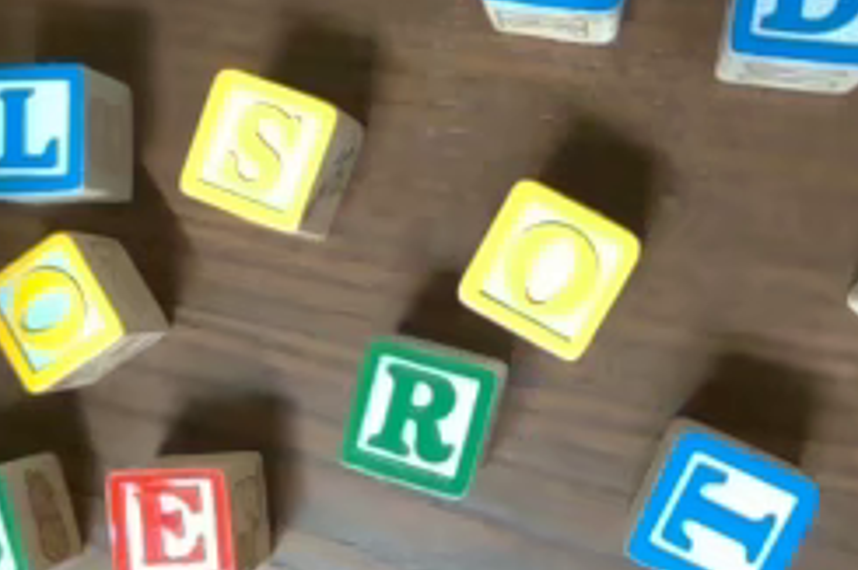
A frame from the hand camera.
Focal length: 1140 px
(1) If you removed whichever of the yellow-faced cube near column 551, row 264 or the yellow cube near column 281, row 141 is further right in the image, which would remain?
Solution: The yellow cube.
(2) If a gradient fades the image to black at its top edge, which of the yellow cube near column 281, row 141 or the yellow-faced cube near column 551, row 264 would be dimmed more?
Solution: The yellow cube.
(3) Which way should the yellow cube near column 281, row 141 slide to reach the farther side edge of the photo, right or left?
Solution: Right.
